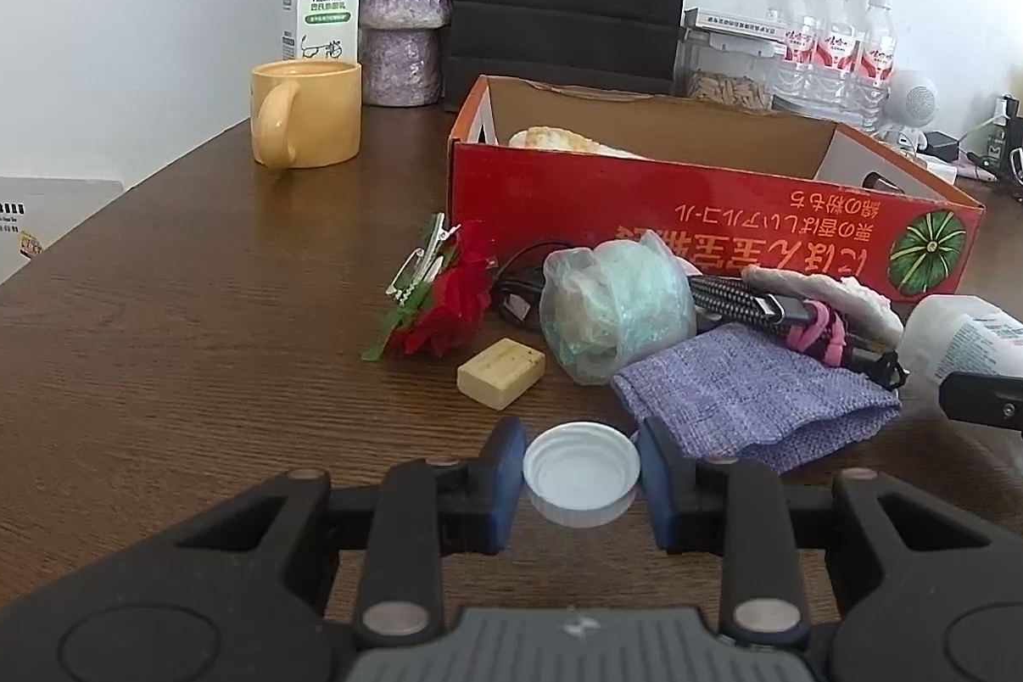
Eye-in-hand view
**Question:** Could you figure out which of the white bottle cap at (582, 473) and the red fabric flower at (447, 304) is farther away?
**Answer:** The red fabric flower is farther.

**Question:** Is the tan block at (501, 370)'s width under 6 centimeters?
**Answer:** Yes

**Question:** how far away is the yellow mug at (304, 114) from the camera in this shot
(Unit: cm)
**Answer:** Close to 44.6 centimeters.

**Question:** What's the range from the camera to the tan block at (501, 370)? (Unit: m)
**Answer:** 0.242 meters from the camera.

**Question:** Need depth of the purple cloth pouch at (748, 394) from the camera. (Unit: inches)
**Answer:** Roughly 8.6 inches.

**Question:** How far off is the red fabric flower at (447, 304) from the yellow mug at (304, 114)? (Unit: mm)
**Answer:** Just about 297 millimeters.

